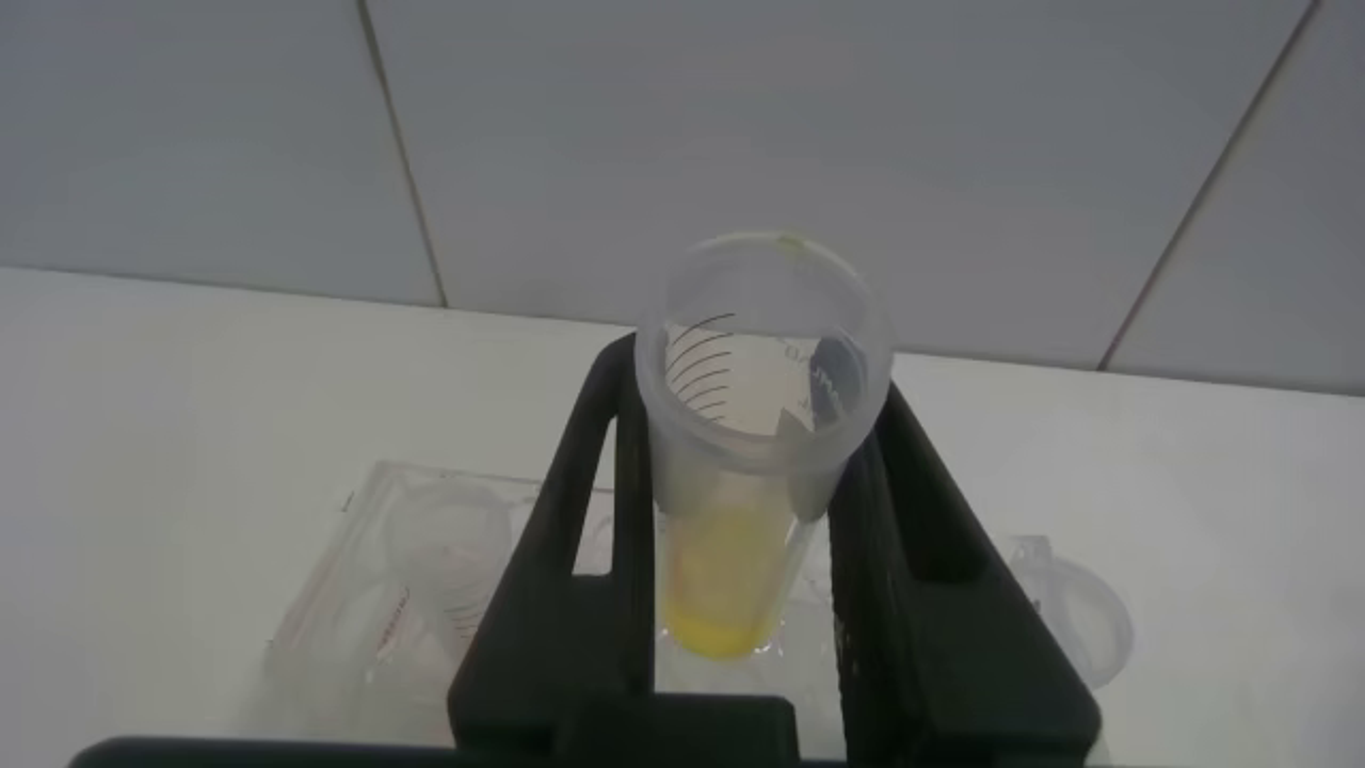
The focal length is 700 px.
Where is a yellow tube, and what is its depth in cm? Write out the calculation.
Position in the image: (747, 472)
Opposite edges: (640, 392), (835, 487)
Apparent size = sqrt((835 - 640)^2 + (487 - 392)^2) = 217 px
Actual size ≈ 3.1 cm
Distance from the camera = focal length * actual size / apparent size = 700 * 3.1 / 217 = 10.0 cm
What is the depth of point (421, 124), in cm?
36.0
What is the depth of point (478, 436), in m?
0.372
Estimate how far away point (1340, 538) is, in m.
0.319
